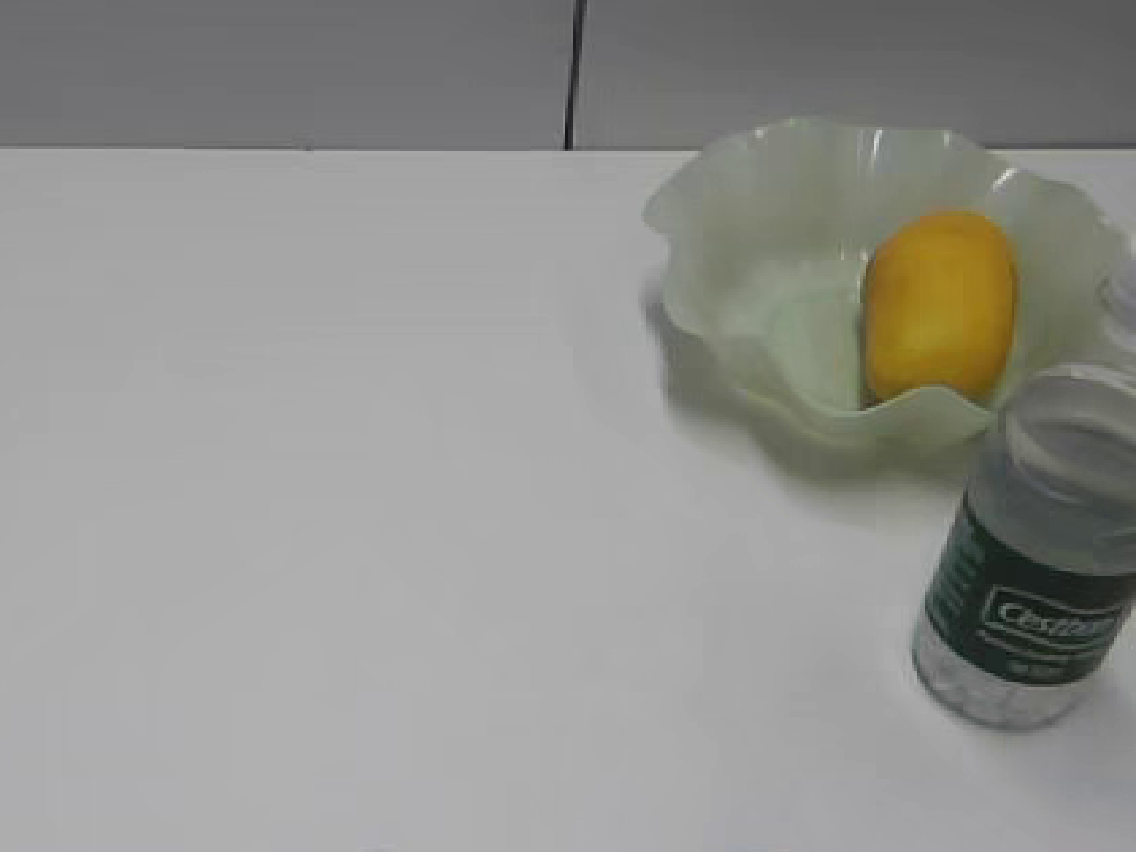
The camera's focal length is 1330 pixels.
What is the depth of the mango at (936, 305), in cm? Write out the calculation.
Physical size: about 6.0 cm
Edges: (864, 305), (1015, 305)
Size in pixels = 1015 - 864 = 151 px
Distance from the camera = focal length * physical size / size in pixels = 1330 * 6.0 / 151 = 52.8 cm
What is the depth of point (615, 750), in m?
0.431
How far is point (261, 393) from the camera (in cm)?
54.3
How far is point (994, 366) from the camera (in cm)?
53.7
